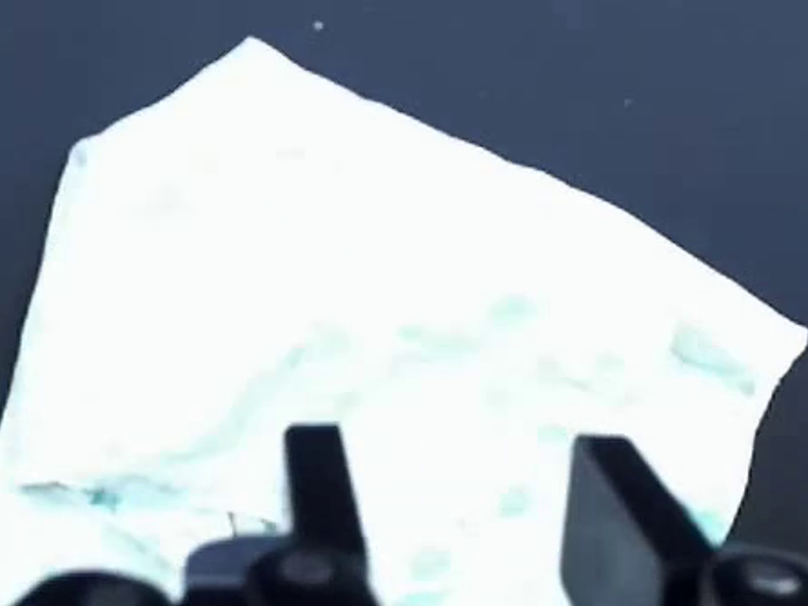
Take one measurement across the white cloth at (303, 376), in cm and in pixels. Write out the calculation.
True size: about 22.7 cm
Edge pixels: (29, 306), (744, 489)
Apparent size = sqrt((744 - 29)^2 + (489 - 306)^2) = 738 px
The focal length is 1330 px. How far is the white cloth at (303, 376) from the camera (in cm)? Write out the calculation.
Distance = focal length * true size / apparent size = 1330 * 22.7 / 738 = 40.9 cm
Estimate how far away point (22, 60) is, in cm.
38.1
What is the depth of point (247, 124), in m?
0.390
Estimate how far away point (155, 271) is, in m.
0.387
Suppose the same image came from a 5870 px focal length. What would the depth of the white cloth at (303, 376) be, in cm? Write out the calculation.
Distance = focal length * true size / apparent size = 5870 * 22.7 / 738 = 180.6 cm
